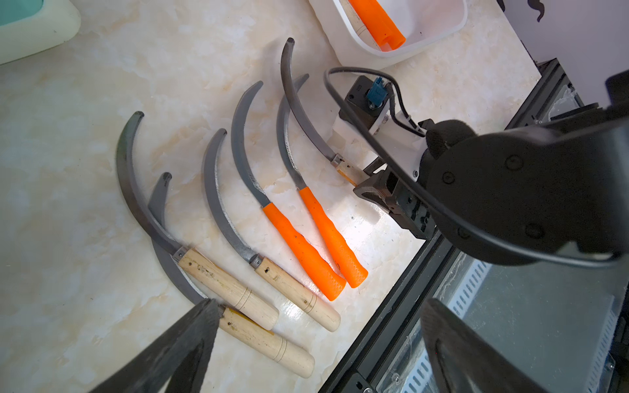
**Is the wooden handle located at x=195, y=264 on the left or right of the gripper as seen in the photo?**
In the photo, the wooden handle located at x=195, y=264 is found to the left of the gripper.

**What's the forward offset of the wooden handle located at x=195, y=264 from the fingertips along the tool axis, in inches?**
The fingertips would come level with the wooden handle located at x=195, y=264 after a forward move of 4.6 inches.

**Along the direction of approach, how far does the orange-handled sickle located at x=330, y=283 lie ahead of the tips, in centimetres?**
The gripper's remaining advance to be level with the orange-handled sickle located at x=330, y=283 is 14.0 centimetres.

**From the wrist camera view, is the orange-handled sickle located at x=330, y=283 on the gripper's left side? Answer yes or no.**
no

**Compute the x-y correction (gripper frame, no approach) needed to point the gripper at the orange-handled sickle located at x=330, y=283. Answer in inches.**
Aligning the claw with the orange-handled sickle located at x=330, y=283 in the gripper's own frame takes 0.7 inches right and 5.6 inches down.

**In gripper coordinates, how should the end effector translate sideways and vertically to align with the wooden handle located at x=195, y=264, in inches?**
The sideways and vertical offset from the gripper's axis to the wooden handle located at x=195, y=264 is 5.2 inches left and 3.5 inches down.

